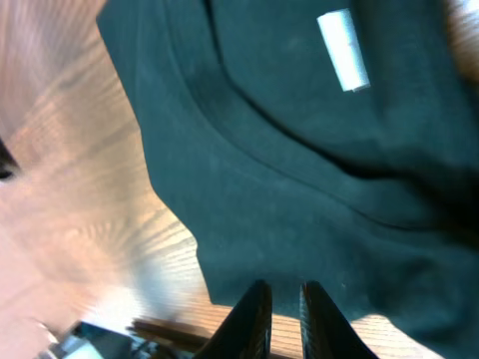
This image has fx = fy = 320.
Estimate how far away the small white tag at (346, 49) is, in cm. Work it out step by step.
Actual span ≈ 1.3 cm
Edge pixels: (329, 55), (359, 45)
Span in the image = √((359 - 329)² + (55 - 45)²) = 32 px
Distance from the camera = focal length × actual span / span in the image = 320 × 1.3 / 32 = 13.0 cm
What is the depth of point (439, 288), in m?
0.131
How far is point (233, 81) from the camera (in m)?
0.175
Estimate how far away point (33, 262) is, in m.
0.829
